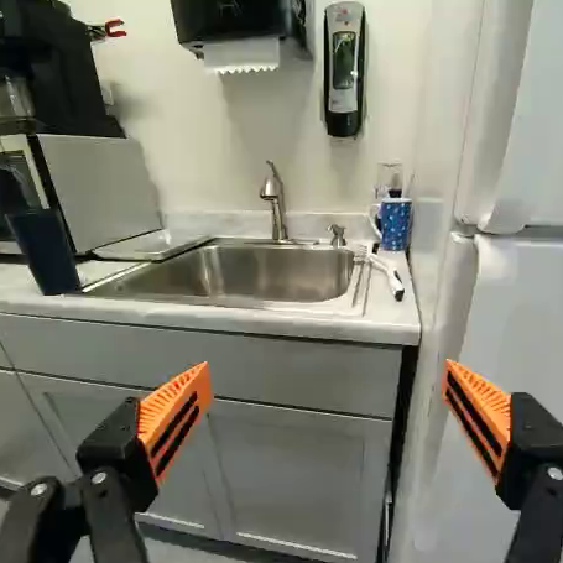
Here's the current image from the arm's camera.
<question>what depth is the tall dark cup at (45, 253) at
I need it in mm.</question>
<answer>The tall dark cup at (45, 253) sits about 592 mm away.</answer>
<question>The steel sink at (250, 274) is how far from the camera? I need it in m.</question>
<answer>I'd say 1.00 m.</answer>
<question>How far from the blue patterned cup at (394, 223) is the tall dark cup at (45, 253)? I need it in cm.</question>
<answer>Around 80 cm.</answer>
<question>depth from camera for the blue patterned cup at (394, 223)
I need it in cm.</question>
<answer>The blue patterned cup at (394, 223) sits about 82 cm away.</answer>
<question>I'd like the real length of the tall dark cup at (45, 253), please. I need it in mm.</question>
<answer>close to 179 mm</answer>
